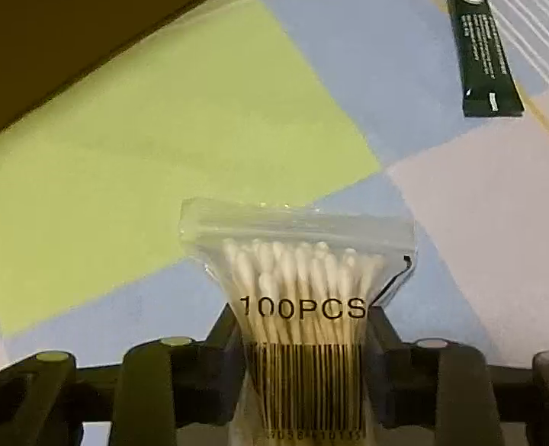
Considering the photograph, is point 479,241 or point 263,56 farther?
point 263,56

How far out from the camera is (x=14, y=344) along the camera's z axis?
17.7cm

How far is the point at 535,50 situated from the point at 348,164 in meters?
0.10

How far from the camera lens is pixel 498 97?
0.667 feet

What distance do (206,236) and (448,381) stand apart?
9.3 centimetres

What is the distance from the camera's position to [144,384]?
0.09 m

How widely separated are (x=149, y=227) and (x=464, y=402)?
5.35 inches

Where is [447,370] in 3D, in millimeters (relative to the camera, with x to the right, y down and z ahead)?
(29, 25, 91)

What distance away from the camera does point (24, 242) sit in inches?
7.52

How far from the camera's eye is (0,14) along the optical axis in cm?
16.4

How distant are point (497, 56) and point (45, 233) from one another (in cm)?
18.4

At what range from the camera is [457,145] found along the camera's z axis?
0.20 m

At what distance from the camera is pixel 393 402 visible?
9.9cm

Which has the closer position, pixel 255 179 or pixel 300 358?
pixel 300 358

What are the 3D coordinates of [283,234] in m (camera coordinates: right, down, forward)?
(0.002, 0.003, 0.163)

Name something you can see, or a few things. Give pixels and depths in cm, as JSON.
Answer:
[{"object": "dark green tube", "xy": [482, 39], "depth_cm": 20.7}]

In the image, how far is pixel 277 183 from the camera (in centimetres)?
19.7

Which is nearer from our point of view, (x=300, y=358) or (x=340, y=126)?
(x=300, y=358)
